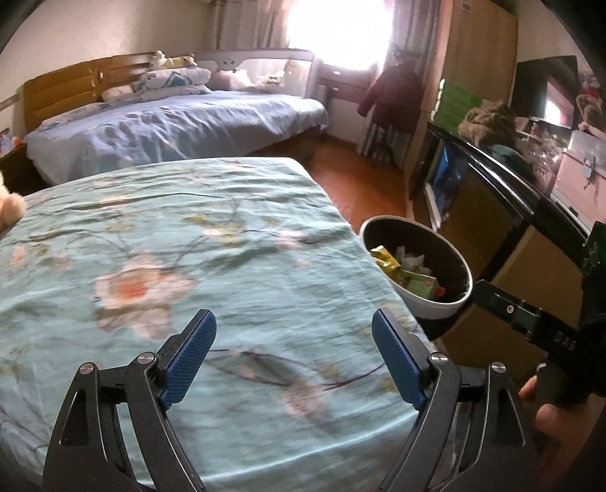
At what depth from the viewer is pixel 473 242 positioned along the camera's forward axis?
0.433m

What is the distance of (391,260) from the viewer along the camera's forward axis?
0.303 m

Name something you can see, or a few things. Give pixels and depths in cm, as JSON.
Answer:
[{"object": "pale blue cover", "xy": [182, 125], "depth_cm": 57.1}, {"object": "teal floral sheet", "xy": [197, 242], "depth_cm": 24.2}]

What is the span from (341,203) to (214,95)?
1257mm

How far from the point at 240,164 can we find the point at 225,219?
185 mm

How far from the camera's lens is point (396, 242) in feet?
1.325

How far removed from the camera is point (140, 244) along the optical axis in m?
0.226

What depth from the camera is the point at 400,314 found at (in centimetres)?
20.4

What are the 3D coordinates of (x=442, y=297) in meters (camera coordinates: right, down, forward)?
(0.248, 0.080, 0.323)

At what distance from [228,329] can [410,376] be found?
0.140 meters

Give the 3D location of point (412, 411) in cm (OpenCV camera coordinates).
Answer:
(9.3, 12.6, 13.1)

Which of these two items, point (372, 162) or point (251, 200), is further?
point (372, 162)

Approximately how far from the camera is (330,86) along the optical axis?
2.165 meters

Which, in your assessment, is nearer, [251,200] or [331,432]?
[331,432]

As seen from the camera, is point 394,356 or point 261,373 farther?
point 261,373

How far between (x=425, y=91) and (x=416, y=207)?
1290 mm

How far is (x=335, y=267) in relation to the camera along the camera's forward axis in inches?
9.57

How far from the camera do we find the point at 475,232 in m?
0.429
